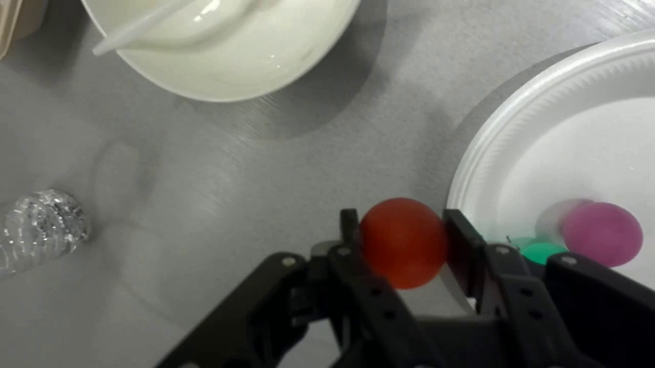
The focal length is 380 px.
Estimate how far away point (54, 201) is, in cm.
35.1
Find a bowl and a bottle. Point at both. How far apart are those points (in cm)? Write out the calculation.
Bowl: at (277, 55), depth ≈ 25.0 cm
Bottle: at (43, 230), depth ≈ 33.4 cm
Offset across the image ≈ 25.2 cm
Depth offset = 33.4 − 25.0 = 8.4 cm
Total distance = √(offset across the image² + depth offset²) = √(25.2² + 8.4²) = 26.6 cm
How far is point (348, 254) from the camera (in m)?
0.125
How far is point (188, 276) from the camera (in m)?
0.359
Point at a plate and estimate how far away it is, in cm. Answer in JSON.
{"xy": [588, 148], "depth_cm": 23.5}
